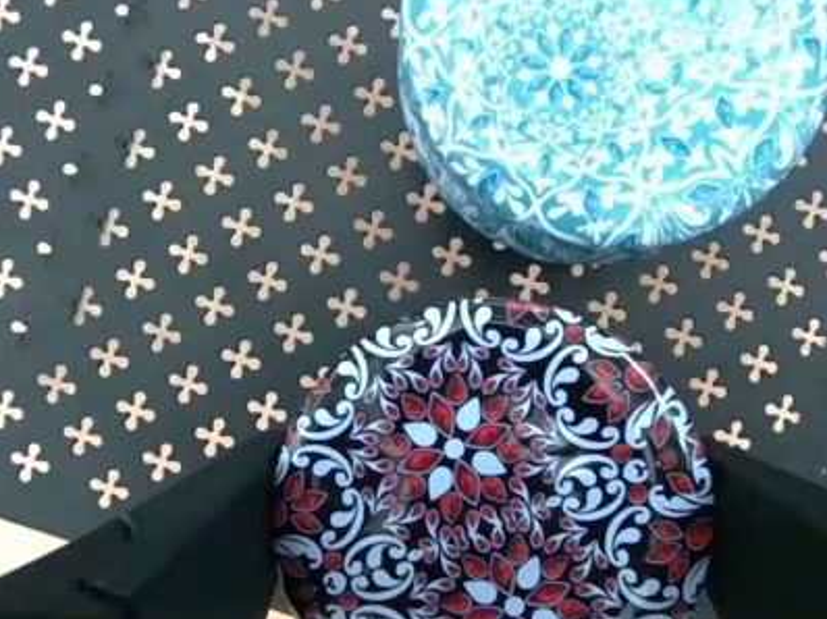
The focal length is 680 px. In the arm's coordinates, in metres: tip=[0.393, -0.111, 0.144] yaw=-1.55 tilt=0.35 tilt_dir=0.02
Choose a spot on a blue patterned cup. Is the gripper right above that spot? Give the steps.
Blue patterned cup: at (618, 94)
Where the gripper would land: (493, 465)
Gap right in the picture ≈ 0.016 m
Gap up in the picture ≈ 0.055 m
Picture right, in the arm's axes = (cos(yaw), sin(yaw)) = (cos(-1.55), sin(-1.55)) = (0.021, -1.000)
Picture up, in the arm's axes = (-sin(yaw), cos(yaw)) = (1.000, 0.021)
Move = gap right × picture right + gap up × picture up = 0.016 × (0.021, -1.000) + 0.055 × (1.000, 0.021) = (0.055, -0.015) m
Goal = tip + move = (0.393, -0.111) + (0.055, -0.015) = (0.448, -0.126) m
Length of the move = √(0.055² + (-0.015)²) = 0.057 m
Lined up (within 0.02 m)? 0.057 ≥ 0.02, so no
